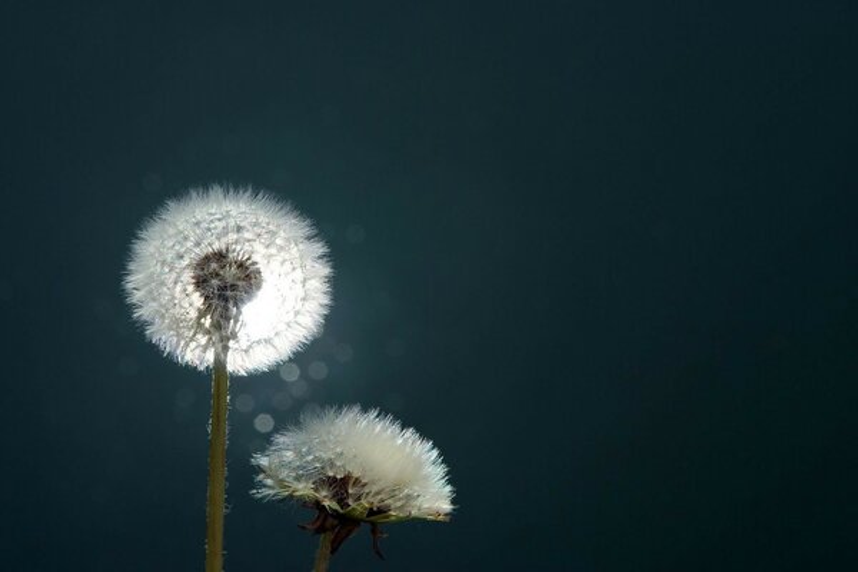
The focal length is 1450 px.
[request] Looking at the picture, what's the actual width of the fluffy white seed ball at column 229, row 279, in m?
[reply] 0.046 metres
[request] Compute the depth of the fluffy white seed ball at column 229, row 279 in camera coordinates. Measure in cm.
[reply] 31.3 centimetres
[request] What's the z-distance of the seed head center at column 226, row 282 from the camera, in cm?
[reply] 31.2 centimetres
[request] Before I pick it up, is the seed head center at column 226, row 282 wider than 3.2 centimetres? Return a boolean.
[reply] false
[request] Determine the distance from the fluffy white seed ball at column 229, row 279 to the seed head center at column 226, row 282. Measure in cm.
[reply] 0.1 centimetres
